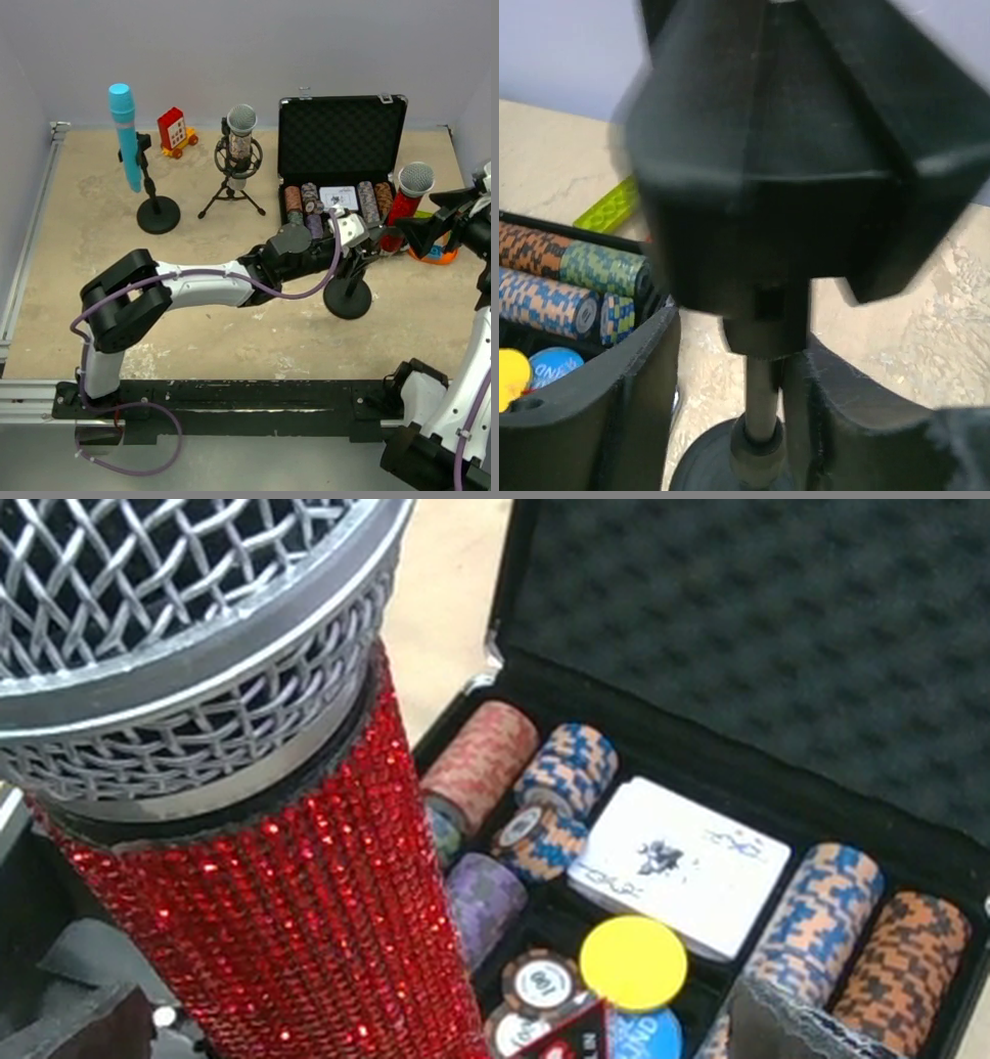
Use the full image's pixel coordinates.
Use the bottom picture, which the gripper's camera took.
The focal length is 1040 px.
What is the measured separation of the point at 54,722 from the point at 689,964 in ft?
1.41

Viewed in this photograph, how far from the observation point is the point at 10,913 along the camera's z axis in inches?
8.59

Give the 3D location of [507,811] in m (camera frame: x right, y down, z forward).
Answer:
(0.006, 0.018, 0.549)

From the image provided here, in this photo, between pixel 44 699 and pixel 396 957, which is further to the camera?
pixel 396 957

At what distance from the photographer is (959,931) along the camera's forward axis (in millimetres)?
480

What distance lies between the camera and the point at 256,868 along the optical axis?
133 millimetres

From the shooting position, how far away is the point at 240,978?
0.15 m

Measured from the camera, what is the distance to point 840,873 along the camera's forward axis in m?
0.49

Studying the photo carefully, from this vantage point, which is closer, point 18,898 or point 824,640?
point 18,898

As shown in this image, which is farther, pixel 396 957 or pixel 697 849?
pixel 697 849

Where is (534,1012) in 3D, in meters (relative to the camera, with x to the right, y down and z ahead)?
(0.018, 0.110, 0.483)

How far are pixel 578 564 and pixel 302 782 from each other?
0.44 meters

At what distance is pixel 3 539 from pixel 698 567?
0.46m

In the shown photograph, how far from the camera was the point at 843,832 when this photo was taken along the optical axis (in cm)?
52.3

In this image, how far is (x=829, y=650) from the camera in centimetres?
50.9

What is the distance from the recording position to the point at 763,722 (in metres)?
0.54
